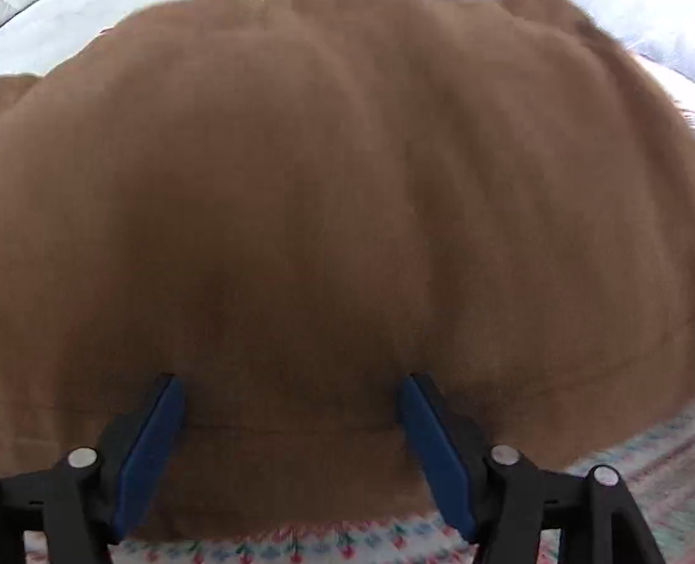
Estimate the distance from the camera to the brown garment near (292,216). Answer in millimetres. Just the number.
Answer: 138
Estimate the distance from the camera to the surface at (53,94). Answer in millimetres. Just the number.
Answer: 172
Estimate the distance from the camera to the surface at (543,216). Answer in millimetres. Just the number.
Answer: 141
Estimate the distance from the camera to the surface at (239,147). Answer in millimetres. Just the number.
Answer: 147
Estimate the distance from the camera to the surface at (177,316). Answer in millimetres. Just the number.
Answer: 126
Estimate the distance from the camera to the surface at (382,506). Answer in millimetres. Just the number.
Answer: 116
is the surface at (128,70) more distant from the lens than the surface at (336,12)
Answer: no
